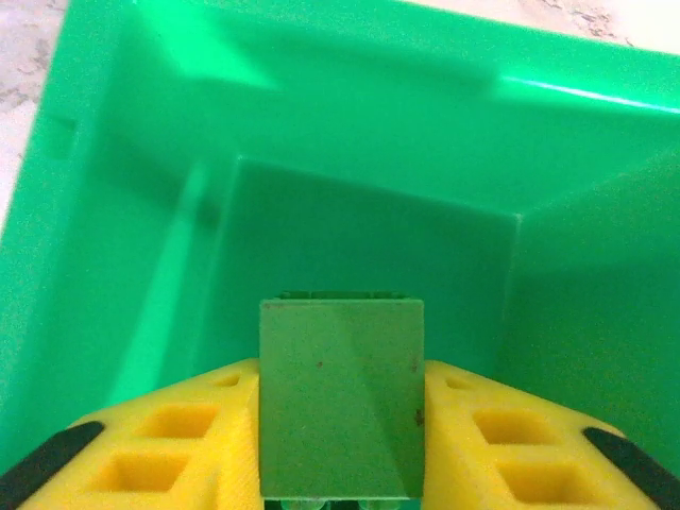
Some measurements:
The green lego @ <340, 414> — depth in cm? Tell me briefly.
7.9 centimeters.
